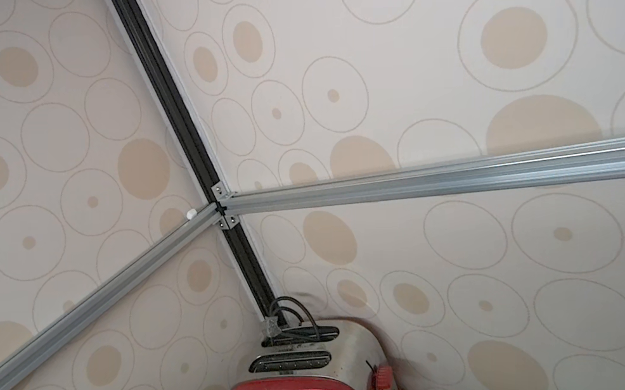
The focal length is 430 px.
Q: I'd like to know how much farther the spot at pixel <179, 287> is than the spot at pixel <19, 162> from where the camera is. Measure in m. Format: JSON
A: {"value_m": 0.202}
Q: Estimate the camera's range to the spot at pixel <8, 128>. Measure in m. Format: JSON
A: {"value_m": 0.566}
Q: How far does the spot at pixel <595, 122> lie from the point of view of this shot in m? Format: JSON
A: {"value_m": 0.468}
